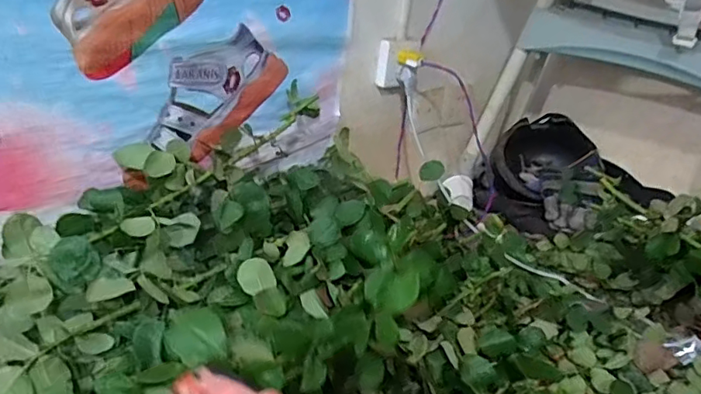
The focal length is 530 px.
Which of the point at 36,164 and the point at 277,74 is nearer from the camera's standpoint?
the point at 36,164

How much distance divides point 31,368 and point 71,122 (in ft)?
1.038

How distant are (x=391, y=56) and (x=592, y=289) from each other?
592mm

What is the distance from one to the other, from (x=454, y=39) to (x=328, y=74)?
454 mm

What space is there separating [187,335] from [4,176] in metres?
0.373

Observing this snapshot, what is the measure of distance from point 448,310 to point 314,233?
0.225m

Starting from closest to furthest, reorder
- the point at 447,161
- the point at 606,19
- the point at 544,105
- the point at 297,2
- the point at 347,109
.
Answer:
the point at 297,2, the point at 347,109, the point at 606,19, the point at 447,161, the point at 544,105

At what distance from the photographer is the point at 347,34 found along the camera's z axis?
36.91 inches

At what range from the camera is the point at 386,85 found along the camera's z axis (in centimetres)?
104.5

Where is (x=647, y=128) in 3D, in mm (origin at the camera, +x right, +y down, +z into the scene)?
(665, -154, 1191)

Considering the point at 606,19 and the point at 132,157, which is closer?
the point at 132,157

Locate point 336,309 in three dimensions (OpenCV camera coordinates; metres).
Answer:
(-0.017, 0.139, 0.657)

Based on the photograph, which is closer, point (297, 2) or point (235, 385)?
point (235, 385)

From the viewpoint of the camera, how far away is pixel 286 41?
85.9 cm

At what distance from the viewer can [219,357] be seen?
0.494 metres

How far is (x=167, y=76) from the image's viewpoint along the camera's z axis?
757 millimetres

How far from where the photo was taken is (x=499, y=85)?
122.7cm

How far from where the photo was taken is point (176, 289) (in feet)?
2.177

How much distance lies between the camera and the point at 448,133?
4.304 feet

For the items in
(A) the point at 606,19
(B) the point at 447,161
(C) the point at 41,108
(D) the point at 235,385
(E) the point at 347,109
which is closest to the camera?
(D) the point at 235,385

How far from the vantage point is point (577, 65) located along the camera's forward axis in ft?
4.499

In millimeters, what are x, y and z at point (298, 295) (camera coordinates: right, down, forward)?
(-63, 119, 643)

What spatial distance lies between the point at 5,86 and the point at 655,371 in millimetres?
990
